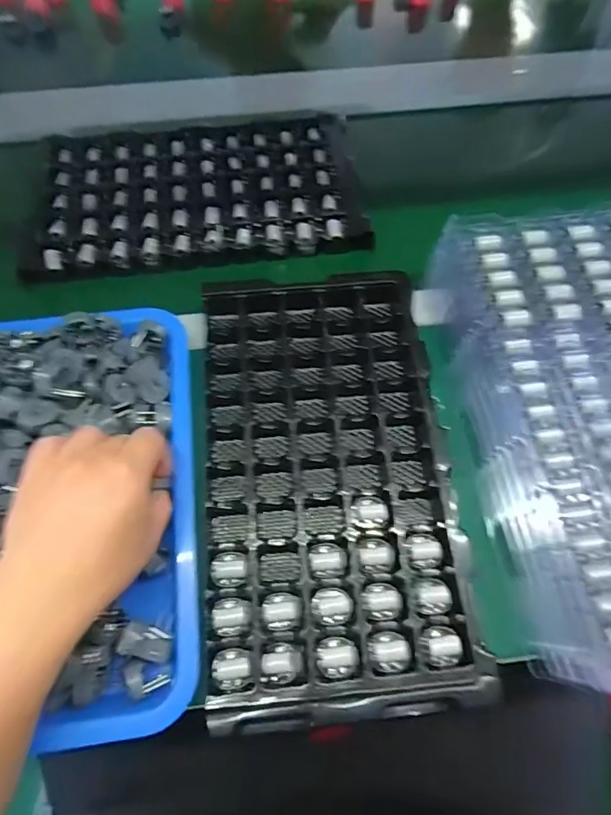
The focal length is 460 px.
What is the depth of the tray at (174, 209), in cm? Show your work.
Edges: (20, 252), (370, 220)
Physical size ≈ 39.2 cm
Size in pixels = √((370 - 20)² + (252 - 220)²) = 351 px
Depth = focal length · physical size / size in pixels = 460 · 39.2 / 351 = 51.4 cm
